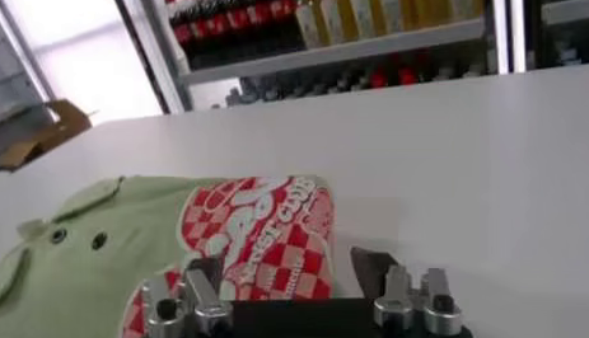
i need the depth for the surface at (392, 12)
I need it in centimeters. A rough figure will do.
I'd estimate 97 centimeters.

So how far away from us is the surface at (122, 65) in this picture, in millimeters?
Depth: 2418 millimeters.

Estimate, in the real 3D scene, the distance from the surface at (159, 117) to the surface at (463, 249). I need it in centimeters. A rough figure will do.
About 56 centimeters, straight-line.

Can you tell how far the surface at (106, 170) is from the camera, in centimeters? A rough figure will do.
Around 55 centimeters.

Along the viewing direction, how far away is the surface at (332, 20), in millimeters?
1036 millimeters, roughly.

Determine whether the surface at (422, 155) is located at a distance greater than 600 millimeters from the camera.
no

